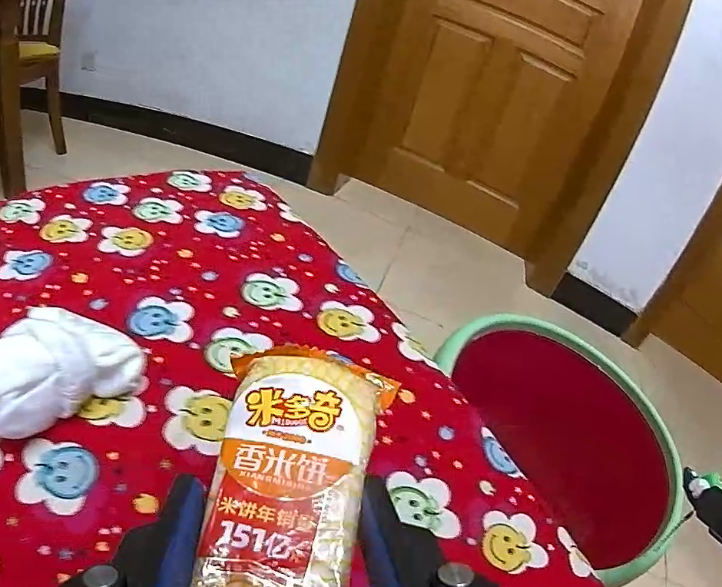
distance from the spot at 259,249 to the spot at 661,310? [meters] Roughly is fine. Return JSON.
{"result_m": 1.7}
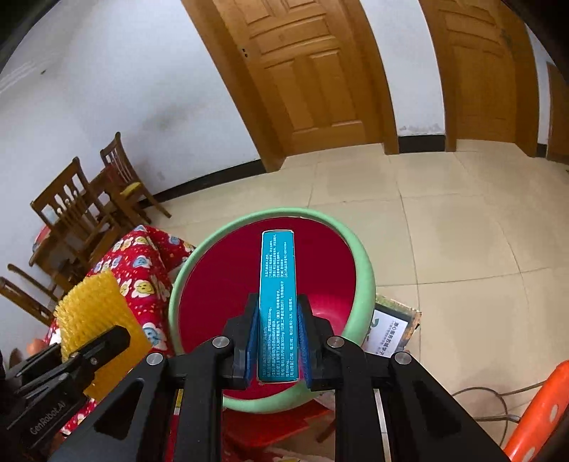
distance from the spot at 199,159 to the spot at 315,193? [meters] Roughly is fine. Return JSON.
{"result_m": 1.1}
